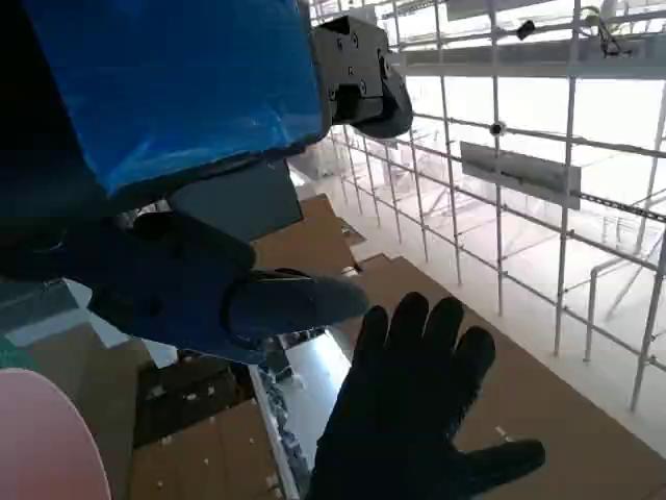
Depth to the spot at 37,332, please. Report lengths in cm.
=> 111.6 centimetres
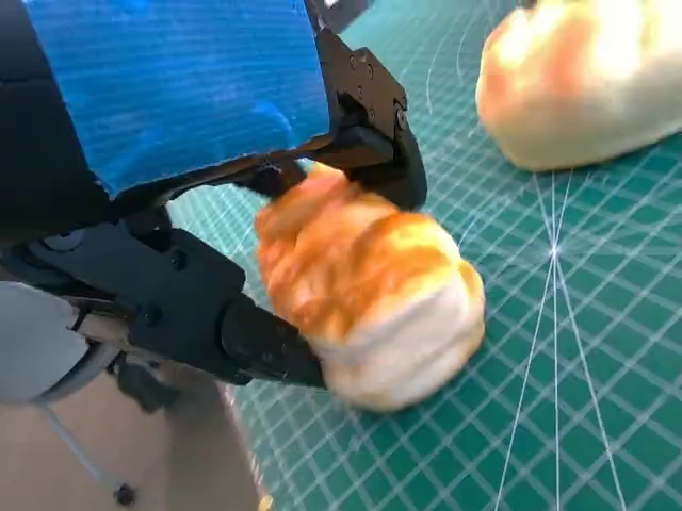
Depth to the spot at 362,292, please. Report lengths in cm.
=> 11.7 centimetres
